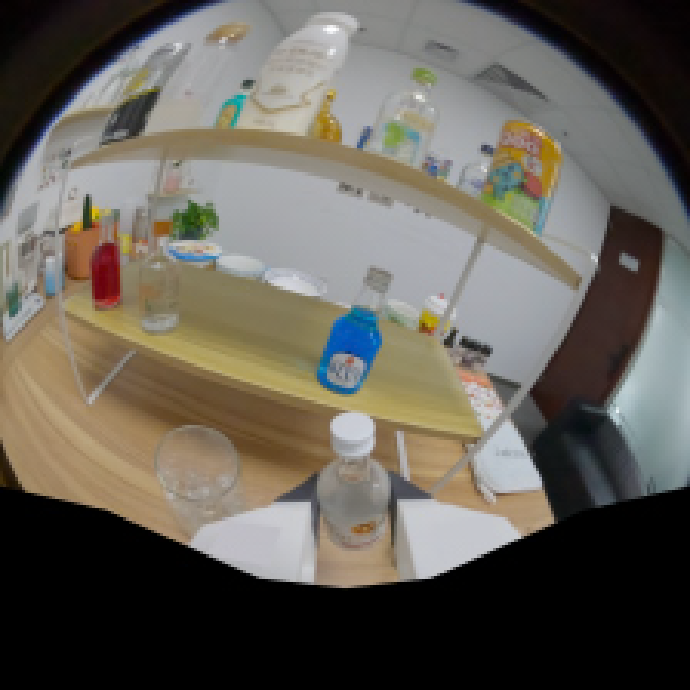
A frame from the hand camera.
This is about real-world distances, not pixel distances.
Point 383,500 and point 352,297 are 204 centimetres apart.
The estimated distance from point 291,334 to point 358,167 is 18 centimetres.
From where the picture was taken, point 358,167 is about 12 centimetres away.
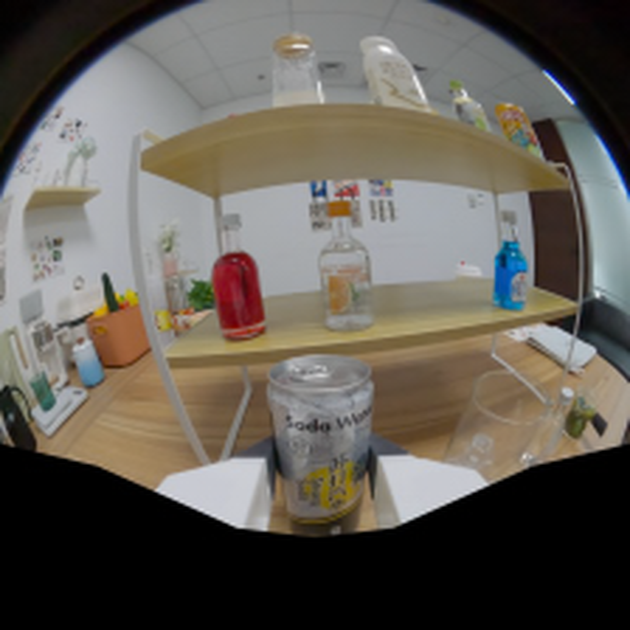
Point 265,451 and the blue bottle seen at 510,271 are 24 centimetres apart.
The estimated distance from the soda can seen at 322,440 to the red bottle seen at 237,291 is 13 centimetres.
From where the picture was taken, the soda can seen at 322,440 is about 9 centimetres away.
